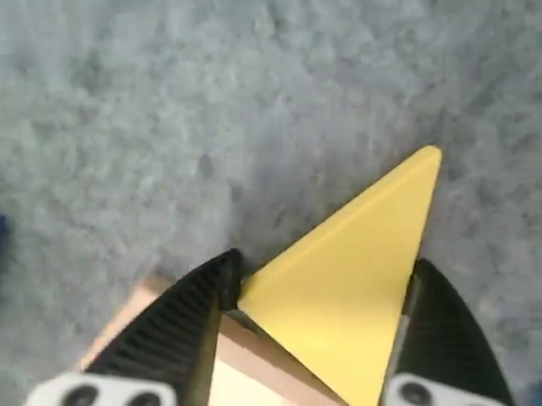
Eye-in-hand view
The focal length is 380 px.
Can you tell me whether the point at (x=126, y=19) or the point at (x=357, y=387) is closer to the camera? The point at (x=126, y=19) is closer.
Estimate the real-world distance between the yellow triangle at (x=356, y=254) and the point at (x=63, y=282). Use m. I get 0.094 m.
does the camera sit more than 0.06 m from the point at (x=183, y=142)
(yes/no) yes
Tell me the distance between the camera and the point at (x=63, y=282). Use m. Roughly 0.125 m from the viewpoint.
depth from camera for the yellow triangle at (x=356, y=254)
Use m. About 0.108 m from the camera.
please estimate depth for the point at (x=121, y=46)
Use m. 0.096 m, roughly.
